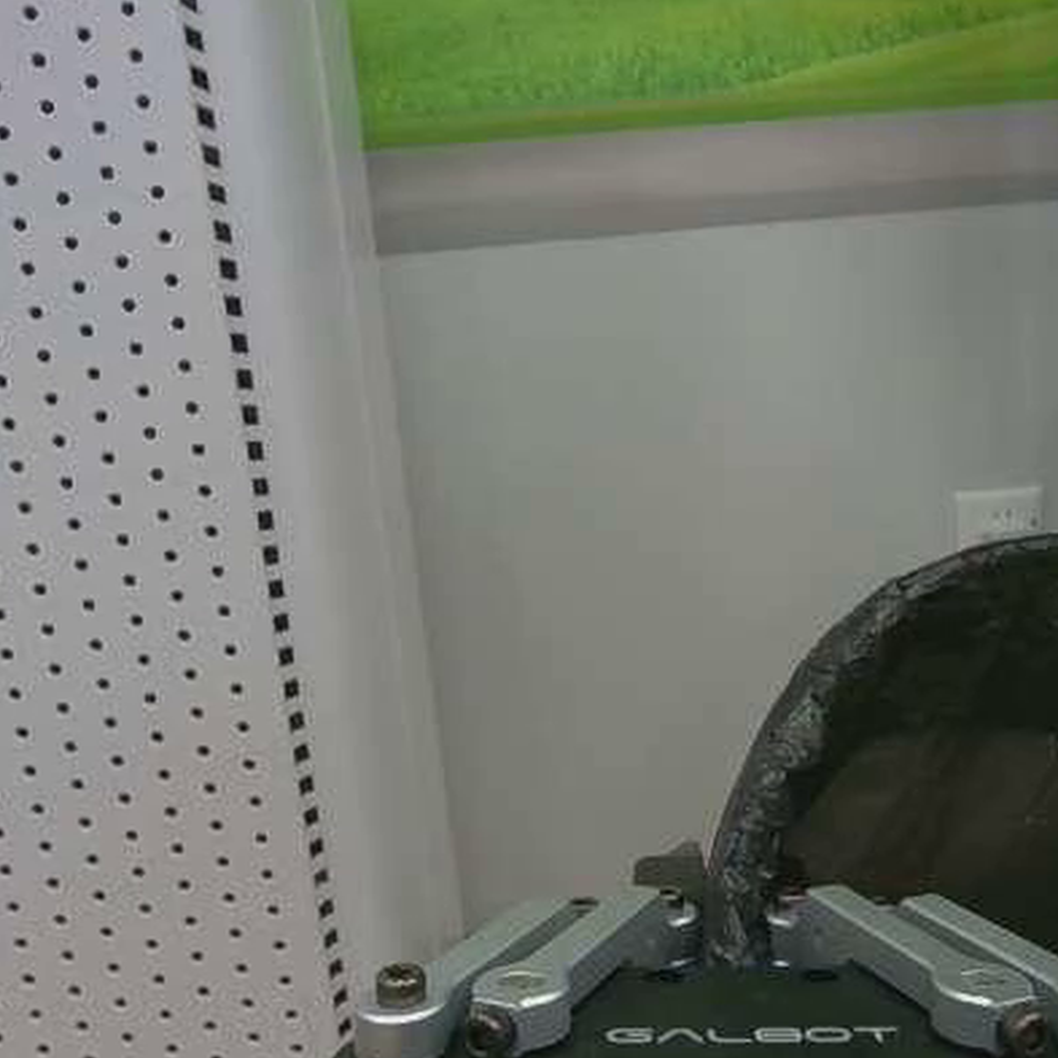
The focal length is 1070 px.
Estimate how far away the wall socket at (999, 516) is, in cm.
99.5
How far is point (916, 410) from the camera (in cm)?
95.5
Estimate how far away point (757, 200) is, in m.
0.906
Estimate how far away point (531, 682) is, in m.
0.953
